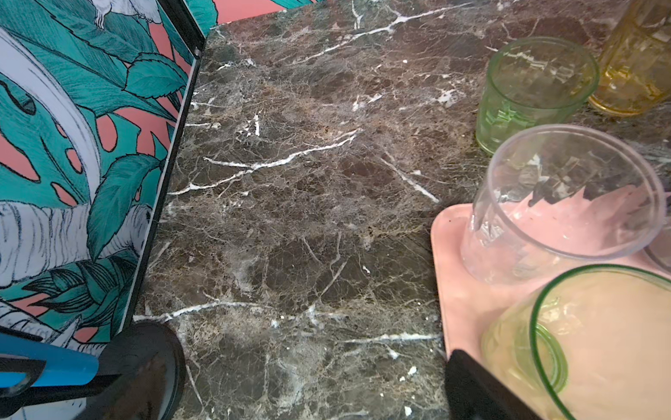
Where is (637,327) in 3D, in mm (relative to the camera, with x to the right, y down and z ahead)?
(168, 61, 188)

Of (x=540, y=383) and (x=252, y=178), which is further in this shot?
(x=252, y=178)

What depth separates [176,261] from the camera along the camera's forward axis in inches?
14.30

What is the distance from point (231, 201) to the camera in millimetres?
386

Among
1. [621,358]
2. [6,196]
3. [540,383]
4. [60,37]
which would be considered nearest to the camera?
[540,383]

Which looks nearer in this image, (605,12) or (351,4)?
(605,12)

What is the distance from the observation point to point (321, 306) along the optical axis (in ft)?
1.049

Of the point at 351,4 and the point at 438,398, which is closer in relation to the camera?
the point at 438,398

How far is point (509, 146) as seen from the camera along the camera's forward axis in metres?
0.204

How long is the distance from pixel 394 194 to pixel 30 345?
1.129 ft

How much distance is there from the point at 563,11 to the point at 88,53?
63.9 cm

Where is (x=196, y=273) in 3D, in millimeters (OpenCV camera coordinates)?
(-176, 74, 353)

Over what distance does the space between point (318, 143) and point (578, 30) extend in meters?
0.358

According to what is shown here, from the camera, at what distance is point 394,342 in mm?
299

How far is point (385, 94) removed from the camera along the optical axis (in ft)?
1.361

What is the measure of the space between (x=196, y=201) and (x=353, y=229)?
0.225m

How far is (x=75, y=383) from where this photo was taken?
0.722 feet

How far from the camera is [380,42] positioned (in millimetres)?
453

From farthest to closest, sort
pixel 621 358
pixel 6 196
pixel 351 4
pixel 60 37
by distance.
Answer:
pixel 351 4
pixel 60 37
pixel 6 196
pixel 621 358

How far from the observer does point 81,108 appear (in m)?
0.334

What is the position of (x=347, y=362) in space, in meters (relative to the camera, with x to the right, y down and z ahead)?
(0.010, 0.140, 0.297)

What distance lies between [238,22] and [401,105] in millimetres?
367

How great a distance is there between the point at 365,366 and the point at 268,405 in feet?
0.339
